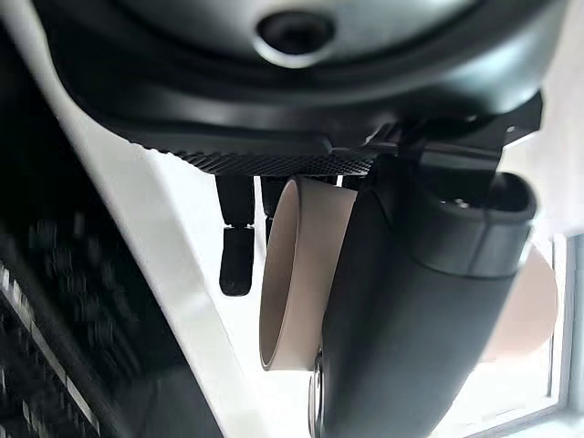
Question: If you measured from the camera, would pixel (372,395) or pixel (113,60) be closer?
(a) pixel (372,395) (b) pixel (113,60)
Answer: b

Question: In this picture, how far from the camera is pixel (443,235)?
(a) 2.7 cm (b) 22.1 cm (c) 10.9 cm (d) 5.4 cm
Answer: d

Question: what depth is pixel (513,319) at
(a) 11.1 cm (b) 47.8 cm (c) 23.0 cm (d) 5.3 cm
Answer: a

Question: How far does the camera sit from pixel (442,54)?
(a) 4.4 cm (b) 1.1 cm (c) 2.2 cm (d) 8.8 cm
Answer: a

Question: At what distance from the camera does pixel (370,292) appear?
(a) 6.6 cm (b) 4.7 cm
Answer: a

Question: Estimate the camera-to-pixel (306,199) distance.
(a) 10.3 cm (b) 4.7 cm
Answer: a

